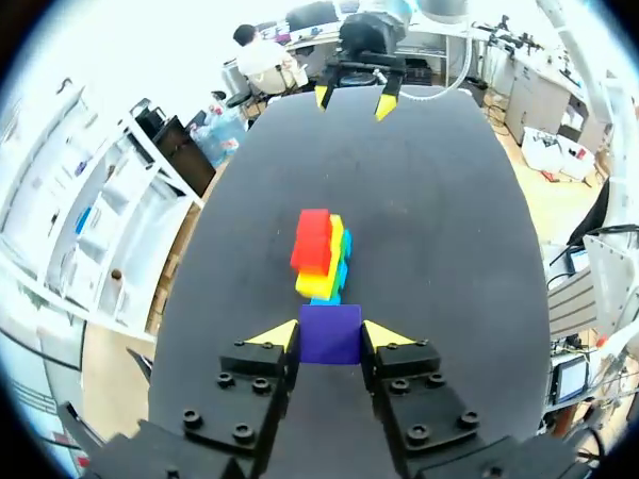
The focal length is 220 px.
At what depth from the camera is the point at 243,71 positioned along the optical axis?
151.6 cm

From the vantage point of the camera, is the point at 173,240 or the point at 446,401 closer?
the point at 446,401

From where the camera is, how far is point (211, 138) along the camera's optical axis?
172.3cm

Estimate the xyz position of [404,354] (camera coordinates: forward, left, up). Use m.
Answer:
(0.077, -0.034, -0.047)

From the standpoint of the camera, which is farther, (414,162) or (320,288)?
(414,162)

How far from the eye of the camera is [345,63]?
0.278m

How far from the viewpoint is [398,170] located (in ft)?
1.261

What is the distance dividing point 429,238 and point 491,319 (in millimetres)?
154

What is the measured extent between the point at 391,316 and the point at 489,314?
0.470 ft

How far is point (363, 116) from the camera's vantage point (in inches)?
19.67

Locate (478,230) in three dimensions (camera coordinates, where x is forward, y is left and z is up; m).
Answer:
(0.290, -0.251, 0.014)

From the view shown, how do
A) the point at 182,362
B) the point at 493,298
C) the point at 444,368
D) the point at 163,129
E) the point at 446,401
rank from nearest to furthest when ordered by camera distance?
the point at 446,401, the point at 444,368, the point at 493,298, the point at 182,362, the point at 163,129

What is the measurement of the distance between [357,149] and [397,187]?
0.447 feet

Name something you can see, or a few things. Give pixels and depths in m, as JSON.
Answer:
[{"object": "purple cube", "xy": [330, 333], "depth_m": 0.110}]

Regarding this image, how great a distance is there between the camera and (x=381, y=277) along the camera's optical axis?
0.300 metres

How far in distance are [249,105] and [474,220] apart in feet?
8.018

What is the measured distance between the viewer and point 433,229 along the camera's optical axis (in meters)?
0.312

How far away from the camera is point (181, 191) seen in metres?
1.624
